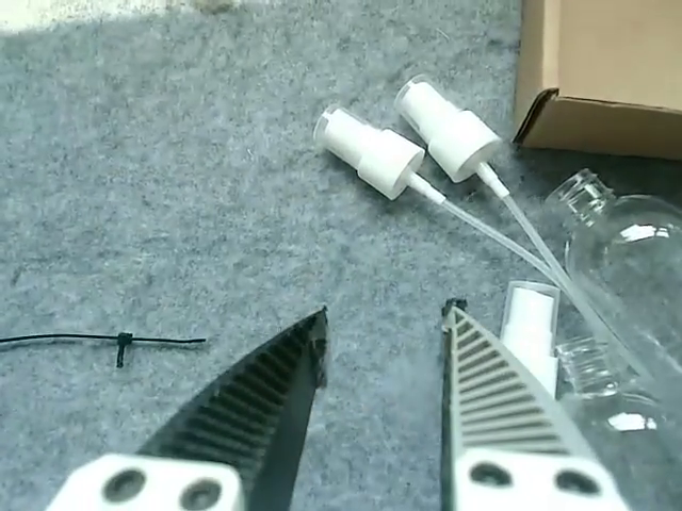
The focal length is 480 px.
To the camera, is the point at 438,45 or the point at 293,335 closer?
the point at 293,335

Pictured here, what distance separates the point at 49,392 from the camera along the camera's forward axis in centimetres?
20.4

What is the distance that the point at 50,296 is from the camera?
21.2 centimetres

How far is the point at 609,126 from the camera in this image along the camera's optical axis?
0.163m

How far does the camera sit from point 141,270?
0.683 ft

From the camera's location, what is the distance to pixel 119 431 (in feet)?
0.646

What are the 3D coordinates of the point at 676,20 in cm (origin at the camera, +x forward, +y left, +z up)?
(19.5, -13.7, 9.6)

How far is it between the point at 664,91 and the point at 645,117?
0.053 meters

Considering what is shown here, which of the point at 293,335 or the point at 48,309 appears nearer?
the point at 293,335

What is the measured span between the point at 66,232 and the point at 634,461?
0.807ft

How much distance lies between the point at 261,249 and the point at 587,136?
0.132m

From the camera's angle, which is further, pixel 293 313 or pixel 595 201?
pixel 293 313

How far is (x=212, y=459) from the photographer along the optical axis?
3.32 inches

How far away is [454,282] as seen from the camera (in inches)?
7.49

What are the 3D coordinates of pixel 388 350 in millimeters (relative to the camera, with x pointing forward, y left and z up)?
(189, -19, -38)

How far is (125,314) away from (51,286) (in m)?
0.038

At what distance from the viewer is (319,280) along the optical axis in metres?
0.197

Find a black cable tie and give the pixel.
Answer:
(122, 343)
